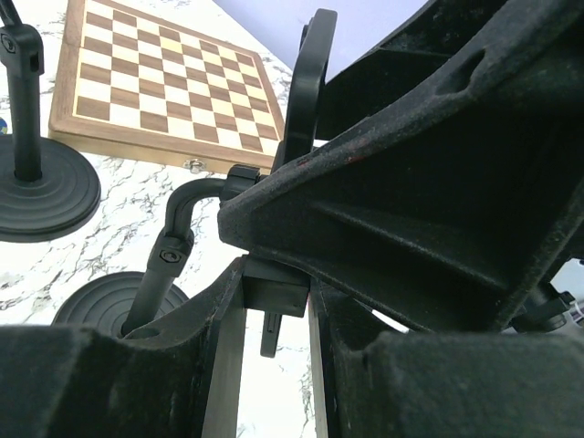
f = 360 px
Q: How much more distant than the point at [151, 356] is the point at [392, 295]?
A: I'd say 48 millimetres.
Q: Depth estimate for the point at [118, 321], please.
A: The camera is 284 millimetres from the point at [118, 321].
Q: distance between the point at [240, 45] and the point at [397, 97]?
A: About 616 millimetres.
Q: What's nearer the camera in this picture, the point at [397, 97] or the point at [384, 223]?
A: The point at [384, 223] is in front.
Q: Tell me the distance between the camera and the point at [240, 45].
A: Around 675 millimetres.
